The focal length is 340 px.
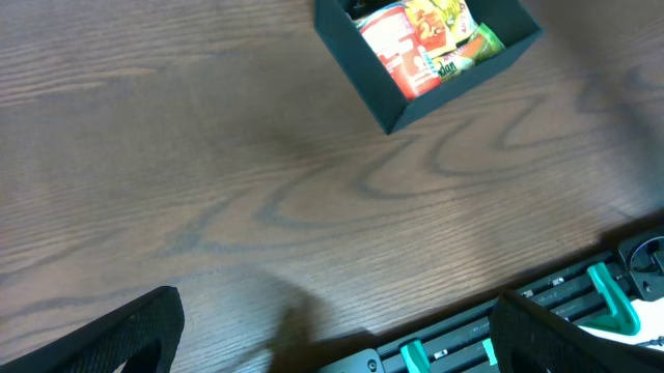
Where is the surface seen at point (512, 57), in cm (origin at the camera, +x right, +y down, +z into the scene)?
(22.5, -16.4, 42.5)

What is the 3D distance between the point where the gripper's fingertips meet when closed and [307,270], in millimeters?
285

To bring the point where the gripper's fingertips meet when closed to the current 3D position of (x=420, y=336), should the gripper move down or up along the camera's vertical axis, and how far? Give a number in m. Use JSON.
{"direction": "down", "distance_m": 0.122}

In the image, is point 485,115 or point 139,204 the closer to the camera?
point 139,204

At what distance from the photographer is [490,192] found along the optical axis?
1.354 feet

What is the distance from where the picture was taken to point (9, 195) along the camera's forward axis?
365 mm

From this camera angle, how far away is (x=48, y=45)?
1.348ft

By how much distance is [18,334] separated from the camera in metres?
0.335

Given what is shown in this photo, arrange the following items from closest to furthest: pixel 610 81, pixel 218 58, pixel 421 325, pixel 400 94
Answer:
pixel 400 94 → pixel 421 325 → pixel 218 58 → pixel 610 81

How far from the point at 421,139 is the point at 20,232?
0.463 m

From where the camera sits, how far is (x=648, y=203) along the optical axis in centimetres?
42.7

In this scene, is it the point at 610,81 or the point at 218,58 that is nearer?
the point at 218,58

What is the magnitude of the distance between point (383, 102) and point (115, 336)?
35.8 cm

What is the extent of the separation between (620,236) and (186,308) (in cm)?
51.9

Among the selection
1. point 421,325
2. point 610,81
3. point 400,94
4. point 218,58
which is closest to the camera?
point 400,94

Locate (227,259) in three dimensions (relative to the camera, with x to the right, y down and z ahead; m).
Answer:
(-0.117, 0.080, 0.369)

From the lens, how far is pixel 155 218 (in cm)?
37.2

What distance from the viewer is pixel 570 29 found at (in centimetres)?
48.3

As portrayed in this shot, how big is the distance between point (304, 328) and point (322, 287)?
0.153 feet

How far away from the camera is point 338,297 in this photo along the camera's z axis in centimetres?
36.9

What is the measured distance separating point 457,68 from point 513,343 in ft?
1.320

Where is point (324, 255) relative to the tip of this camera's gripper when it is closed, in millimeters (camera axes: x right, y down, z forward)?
(-11, 43, 283)

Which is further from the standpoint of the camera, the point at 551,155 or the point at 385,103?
the point at 551,155

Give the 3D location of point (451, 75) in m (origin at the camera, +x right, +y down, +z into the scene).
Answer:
(0.147, -0.140, 0.422)

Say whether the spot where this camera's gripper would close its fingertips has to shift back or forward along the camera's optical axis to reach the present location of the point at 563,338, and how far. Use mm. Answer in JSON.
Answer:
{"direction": "back", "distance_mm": 29}

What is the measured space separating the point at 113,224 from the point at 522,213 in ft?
1.555

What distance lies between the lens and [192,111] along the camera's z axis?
15.95 inches
